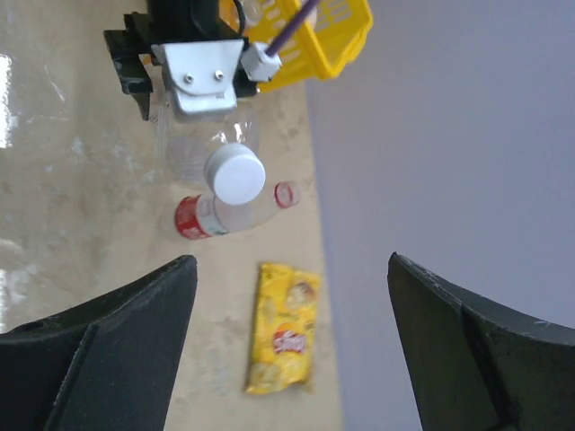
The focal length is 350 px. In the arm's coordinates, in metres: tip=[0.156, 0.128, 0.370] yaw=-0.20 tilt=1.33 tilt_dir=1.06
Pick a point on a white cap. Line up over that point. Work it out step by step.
White cap: pixel (234, 172)
Where the gripper would land: (22, 303)
Gap right in the image ≈ 0.031 m
Gap up in the image ≈ 0.075 m
Image right, in the arm's axes = (cos(yaw), sin(yaw)) = (cos(-0.20), sin(-0.20)) = (0.980, -0.199)
Image up, in the arm's axes = (-sin(yaw), cos(yaw)) = (0.199, 0.980)
Move = gap right × image right + gap up × image up = 0.031 × (0.980, -0.199) + 0.075 × (0.199, 0.980) = (0.045, 0.067) m
New position = tip + move = (0.156, 0.128) + (0.045, 0.067) = (0.201, 0.195) m
Length of the move = √(0.045² + 0.067²) = 0.081 m
Already lined up (within 0.02 m)? 0.081 ≥ 0.02, so no
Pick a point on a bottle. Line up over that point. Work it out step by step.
Bottle: pixel (202, 217)
Where the gripper would land: (22, 303)
Gap right in the image ≈ 0.149 m
Gap up in the image ≈ 0.113 m
Image right, in the arm's axes = (cos(yaw), sin(yaw)) = (cos(-0.20), sin(-0.20)) = (0.980, -0.199)
Image up, in the arm's axes = (-sin(yaw), cos(yaw)) = (0.199, 0.980)
Move = gap right × image right + gap up × image up = 0.149 × (0.980, -0.199) + 0.113 × (0.199, 0.980) = (0.169, 0.081) m
New position = tip + move = (0.156, 0.128) + (0.169, 0.081) = (0.325, 0.209) m
Length of the move = √(0.169² + 0.081²) = 0.187 m
Already lined up (within 0.02 m)? 0.187 ≥ 0.02, so no
